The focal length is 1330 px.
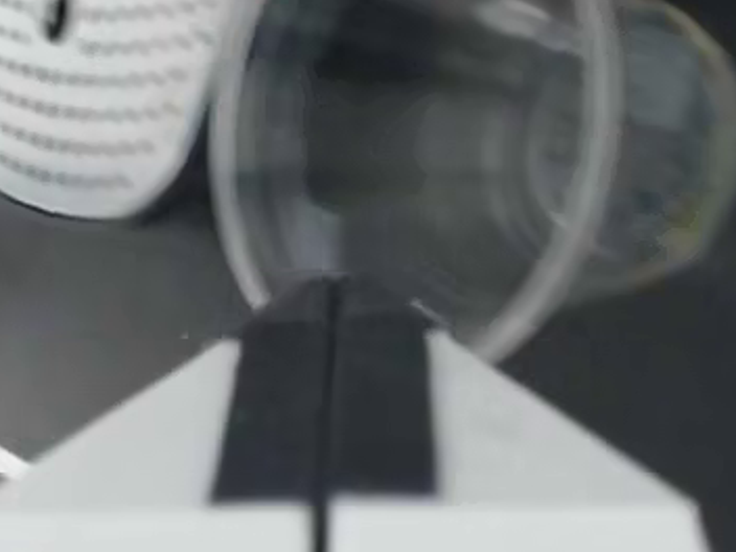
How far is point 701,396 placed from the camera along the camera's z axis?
0.26 m

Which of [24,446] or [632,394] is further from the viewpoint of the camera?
[24,446]

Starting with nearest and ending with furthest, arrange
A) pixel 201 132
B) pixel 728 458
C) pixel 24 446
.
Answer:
pixel 728 458, pixel 201 132, pixel 24 446

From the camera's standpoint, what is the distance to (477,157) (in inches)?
11.30

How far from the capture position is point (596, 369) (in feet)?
0.91

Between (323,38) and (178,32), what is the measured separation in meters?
0.09

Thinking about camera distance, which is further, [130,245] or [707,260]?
[130,245]

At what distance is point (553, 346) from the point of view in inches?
11.20

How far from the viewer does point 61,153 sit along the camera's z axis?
0.38 meters

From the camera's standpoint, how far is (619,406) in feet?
0.89

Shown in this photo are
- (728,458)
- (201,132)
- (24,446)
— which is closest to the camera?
(728,458)

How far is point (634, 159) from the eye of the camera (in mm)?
272

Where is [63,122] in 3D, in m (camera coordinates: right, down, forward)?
(-0.087, -0.044, 0.381)

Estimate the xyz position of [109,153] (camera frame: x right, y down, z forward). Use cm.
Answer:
(-7.1, -3.4, 36.4)

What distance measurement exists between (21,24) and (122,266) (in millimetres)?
79

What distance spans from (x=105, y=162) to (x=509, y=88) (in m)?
0.13

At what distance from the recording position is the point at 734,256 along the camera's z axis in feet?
0.83

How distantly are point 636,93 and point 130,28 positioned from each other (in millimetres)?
148

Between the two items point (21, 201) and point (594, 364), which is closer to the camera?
point (594, 364)

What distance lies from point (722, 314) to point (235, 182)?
9.6 cm

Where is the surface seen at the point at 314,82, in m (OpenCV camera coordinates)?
(-0.011, -0.039, 0.269)

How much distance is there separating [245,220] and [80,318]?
0.604 feet

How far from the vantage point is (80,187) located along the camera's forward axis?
0.37m
